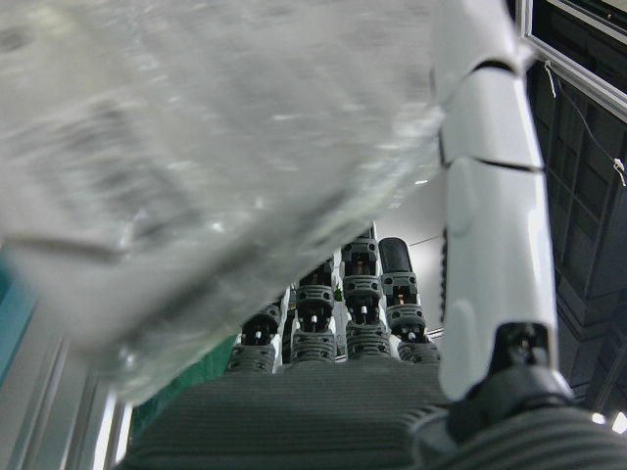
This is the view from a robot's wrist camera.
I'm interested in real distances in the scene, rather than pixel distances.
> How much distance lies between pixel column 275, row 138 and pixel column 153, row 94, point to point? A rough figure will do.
47 mm
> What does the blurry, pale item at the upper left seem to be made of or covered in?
It seems to be covered in clear, shiny plastic.
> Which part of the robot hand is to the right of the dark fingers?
A white, jointed digit
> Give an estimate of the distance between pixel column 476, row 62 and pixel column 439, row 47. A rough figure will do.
11 mm
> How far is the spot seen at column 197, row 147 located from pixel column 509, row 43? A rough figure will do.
93 mm
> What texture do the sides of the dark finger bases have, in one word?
Ridged
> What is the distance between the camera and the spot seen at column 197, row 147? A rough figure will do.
142 mm
